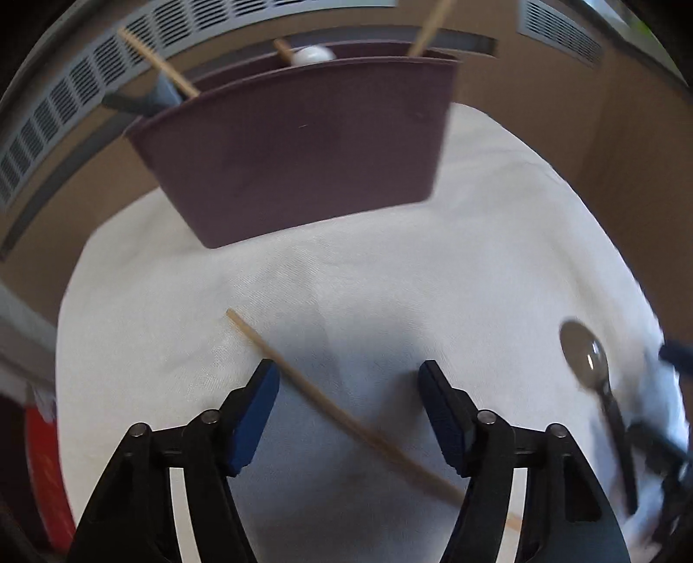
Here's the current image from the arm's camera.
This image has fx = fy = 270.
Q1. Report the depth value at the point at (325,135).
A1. 0.114 m

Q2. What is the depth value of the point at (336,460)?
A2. 0.097 m

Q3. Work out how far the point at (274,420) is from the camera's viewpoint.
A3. 0.107 m

